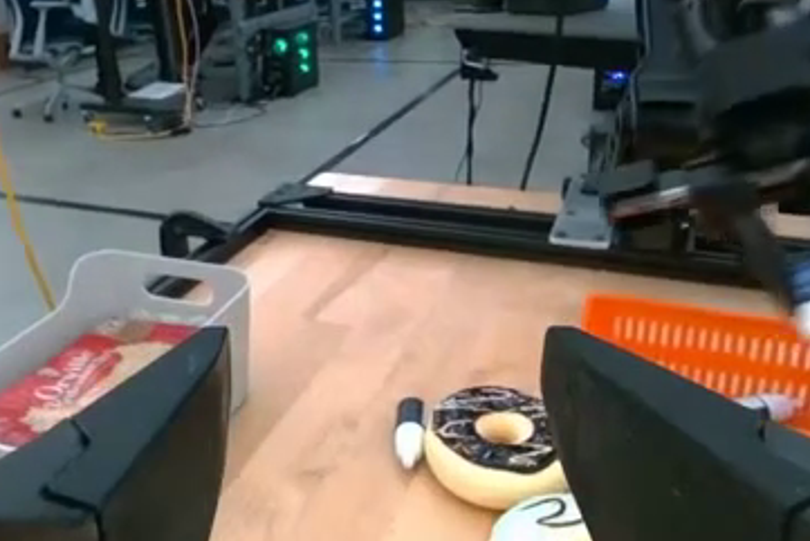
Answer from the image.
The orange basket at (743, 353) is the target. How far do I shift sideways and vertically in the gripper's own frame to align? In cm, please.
right 24.8, then down 16.8
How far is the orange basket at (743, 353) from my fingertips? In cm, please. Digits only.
41.7
